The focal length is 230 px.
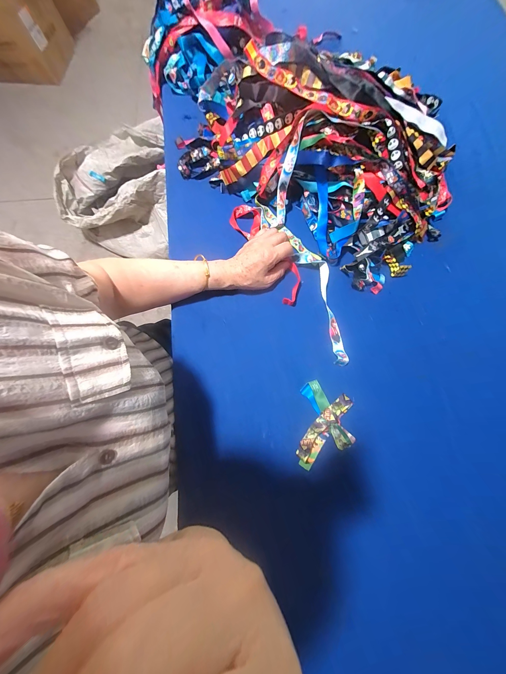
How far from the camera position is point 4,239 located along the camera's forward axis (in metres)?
0.195

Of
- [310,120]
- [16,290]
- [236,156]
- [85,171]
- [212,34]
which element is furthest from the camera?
[85,171]

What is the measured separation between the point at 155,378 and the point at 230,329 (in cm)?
21.3

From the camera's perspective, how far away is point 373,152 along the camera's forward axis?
0.404m

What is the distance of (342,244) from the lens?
1.439ft

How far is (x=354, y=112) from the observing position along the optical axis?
387 mm

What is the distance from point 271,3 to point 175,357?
3.589ft

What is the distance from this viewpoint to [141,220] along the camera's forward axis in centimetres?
116.4

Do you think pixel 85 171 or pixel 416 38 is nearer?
pixel 416 38

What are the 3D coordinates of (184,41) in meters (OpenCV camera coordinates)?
(-0.157, -0.677, 0.516)

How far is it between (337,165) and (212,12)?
1.573 ft

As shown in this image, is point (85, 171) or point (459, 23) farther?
point (85, 171)

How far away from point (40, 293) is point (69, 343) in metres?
0.050

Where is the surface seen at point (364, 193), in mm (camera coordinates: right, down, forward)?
(203, -262, 411)

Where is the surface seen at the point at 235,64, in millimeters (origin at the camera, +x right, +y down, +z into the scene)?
(-34, -528, 437)

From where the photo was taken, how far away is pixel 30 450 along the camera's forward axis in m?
0.165

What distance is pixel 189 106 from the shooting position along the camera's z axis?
567 mm

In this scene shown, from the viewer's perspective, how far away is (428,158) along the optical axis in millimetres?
422

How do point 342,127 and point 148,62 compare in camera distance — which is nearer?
point 342,127

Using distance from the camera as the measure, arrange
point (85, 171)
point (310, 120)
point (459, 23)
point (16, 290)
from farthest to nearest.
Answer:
point (85, 171) > point (459, 23) > point (310, 120) > point (16, 290)

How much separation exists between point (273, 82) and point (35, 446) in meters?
0.616

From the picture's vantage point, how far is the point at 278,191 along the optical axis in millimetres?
450

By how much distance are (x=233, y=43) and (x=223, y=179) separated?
350 millimetres
